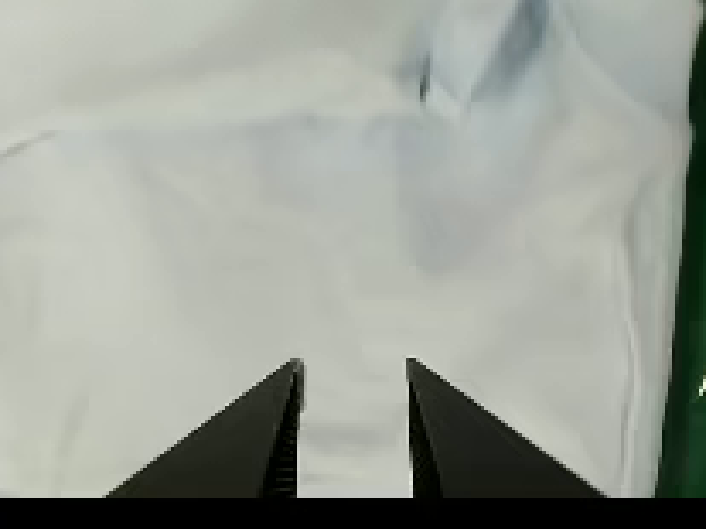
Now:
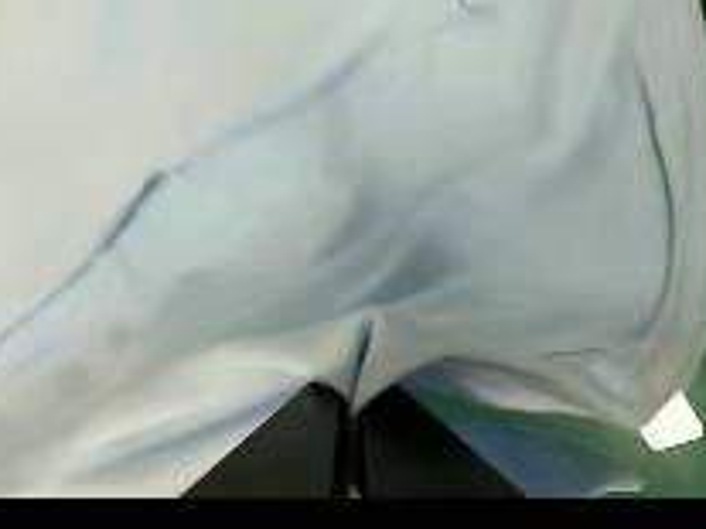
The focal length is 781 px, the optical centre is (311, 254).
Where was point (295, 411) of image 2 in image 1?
on the gripper
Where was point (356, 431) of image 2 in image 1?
on the gripper
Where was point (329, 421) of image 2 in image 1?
on the gripper
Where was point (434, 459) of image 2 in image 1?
on the gripper
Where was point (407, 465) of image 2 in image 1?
on the gripper
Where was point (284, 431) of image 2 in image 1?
on the gripper
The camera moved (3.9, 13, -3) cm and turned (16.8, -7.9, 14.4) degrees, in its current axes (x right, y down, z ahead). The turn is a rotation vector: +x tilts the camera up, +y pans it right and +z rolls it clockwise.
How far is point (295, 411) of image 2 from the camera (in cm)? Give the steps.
Match in image 1: it moves with the camera, so can't triangulate
Depth by eye ≈ 13.8 cm
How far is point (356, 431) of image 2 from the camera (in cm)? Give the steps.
Match in image 1: it moves with the camera, so can't triangulate
Depth by eye ≈ 13.6 cm
